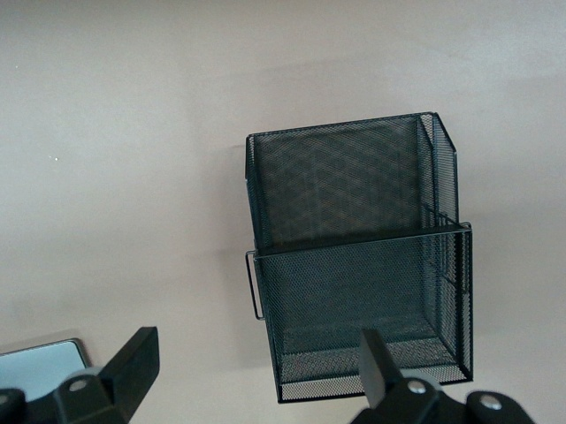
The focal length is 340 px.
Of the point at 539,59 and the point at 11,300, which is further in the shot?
the point at 11,300

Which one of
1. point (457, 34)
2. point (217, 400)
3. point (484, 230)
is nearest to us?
point (457, 34)

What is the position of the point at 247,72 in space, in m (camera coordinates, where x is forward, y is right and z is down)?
(0.485, -0.054, -0.200)

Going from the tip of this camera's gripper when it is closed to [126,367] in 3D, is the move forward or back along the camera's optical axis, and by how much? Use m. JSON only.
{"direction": "back", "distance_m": 0.045}

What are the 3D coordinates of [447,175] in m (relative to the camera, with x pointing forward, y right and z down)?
(0.410, 0.196, -0.046)

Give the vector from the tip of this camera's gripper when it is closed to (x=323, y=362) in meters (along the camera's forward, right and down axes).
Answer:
(0.311, 0.064, 0.149)

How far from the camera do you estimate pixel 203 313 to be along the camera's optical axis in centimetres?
56.8

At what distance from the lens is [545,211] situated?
0.53 metres

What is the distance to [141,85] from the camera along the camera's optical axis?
0.49 metres

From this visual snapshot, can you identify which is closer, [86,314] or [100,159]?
[100,159]

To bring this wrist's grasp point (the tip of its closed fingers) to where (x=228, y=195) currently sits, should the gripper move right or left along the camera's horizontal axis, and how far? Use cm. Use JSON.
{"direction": "left", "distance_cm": 7.6}

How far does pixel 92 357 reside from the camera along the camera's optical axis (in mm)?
586

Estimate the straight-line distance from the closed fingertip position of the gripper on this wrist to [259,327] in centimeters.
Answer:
43.3

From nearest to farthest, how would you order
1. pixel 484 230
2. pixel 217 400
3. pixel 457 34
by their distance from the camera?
pixel 457 34, pixel 484 230, pixel 217 400

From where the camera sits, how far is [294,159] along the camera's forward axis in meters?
0.51

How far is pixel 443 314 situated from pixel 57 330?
24.33 inches

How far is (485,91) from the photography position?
0.49 metres

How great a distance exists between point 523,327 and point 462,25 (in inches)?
19.41

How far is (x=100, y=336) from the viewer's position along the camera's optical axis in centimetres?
57.8

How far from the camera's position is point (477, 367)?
592 millimetres

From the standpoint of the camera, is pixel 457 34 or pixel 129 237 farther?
pixel 129 237

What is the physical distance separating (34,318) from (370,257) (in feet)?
1.86

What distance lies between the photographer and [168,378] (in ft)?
1.96

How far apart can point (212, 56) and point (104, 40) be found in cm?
15.3

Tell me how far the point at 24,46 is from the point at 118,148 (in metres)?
0.18

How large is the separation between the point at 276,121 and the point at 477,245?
37.1 centimetres

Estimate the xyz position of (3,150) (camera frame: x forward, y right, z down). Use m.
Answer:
(0.509, -0.422, -0.095)
